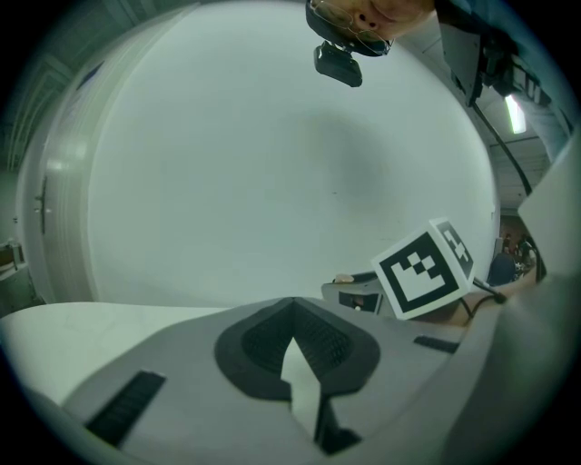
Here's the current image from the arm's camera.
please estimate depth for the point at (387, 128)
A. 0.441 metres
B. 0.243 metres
B
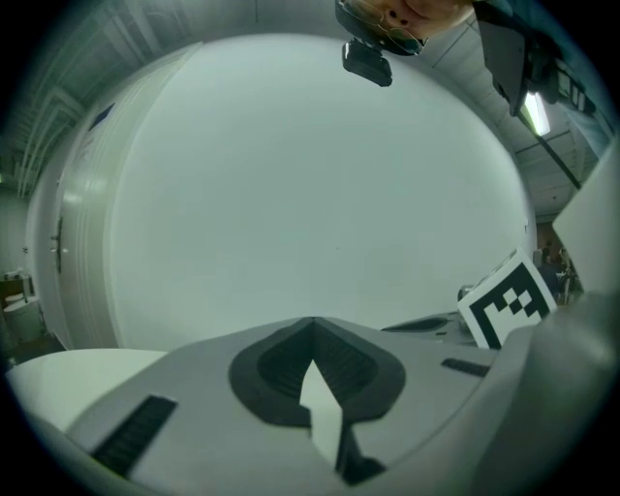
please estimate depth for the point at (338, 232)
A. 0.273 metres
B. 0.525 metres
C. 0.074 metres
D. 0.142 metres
A
